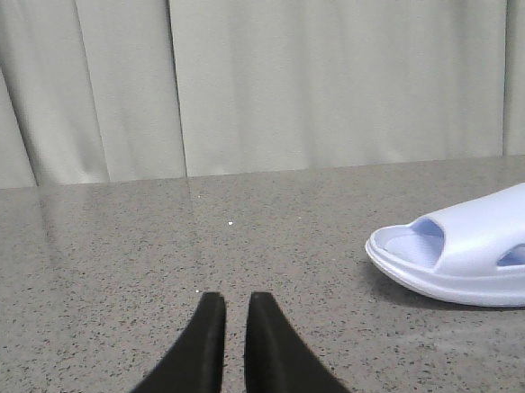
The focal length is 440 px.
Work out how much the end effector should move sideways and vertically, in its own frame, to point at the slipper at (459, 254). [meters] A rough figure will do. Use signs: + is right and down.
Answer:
+0.14, +0.06
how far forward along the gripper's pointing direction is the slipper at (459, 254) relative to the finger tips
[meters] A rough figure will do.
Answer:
0.15
